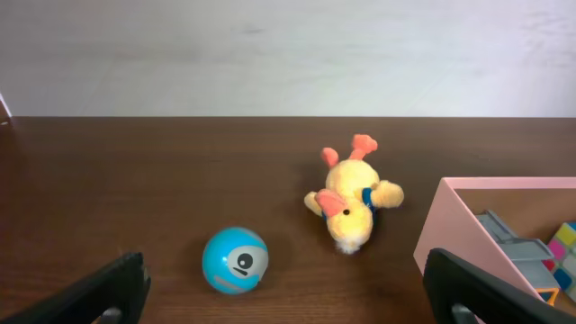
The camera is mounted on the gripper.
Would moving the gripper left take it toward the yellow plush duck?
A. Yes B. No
B

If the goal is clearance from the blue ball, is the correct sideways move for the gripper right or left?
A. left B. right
B

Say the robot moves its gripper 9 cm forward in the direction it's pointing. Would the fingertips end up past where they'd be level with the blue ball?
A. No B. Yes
A

